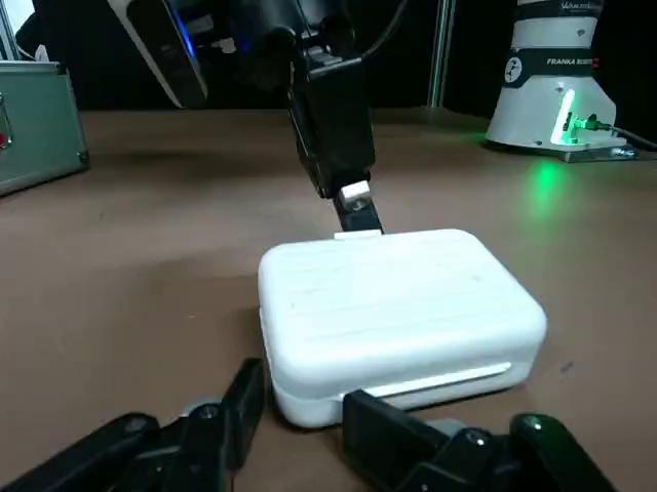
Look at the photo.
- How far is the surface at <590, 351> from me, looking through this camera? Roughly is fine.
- 19 cm
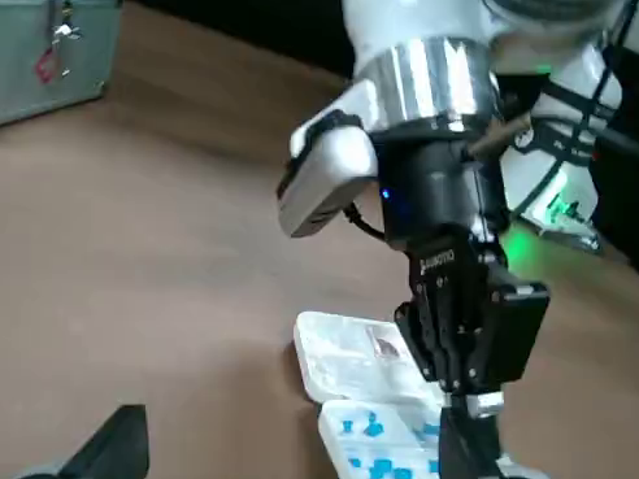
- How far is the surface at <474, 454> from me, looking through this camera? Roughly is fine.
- 11 cm
